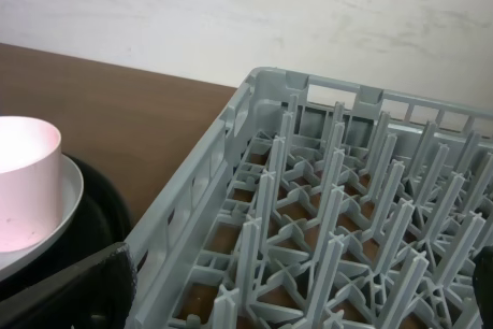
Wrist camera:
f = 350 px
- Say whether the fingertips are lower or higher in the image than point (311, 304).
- Higher.
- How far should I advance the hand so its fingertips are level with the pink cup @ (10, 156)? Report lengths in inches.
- 6.7 inches.
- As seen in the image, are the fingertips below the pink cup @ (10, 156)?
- Yes.
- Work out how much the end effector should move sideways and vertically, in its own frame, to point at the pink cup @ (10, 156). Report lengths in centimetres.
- 23.3 centimetres left, 6.0 centimetres down.
